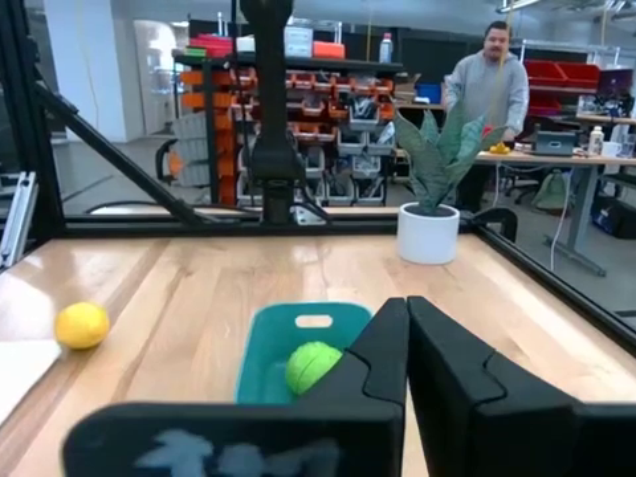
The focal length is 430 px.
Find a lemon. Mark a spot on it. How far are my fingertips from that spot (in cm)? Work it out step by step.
Where the fingertips would meet: at (403, 312), depth ≈ 10.9 cm
Lemon: at (82, 323), depth ≈ 39.2 cm
Forward = object depth − fingertip depth = 39.2 − 10.9 = 28.3 cm
Right of the fingertips ≈ -26.8 cm
Down from the fingertips ≈ 5.9 cm
Total distance = √(forward² + right² + down²) = √(28.3² + (-26.8)² + 5.9²) = 39.4 cm
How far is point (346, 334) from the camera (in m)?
0.40
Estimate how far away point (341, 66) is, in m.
2.03
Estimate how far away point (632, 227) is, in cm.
343.2
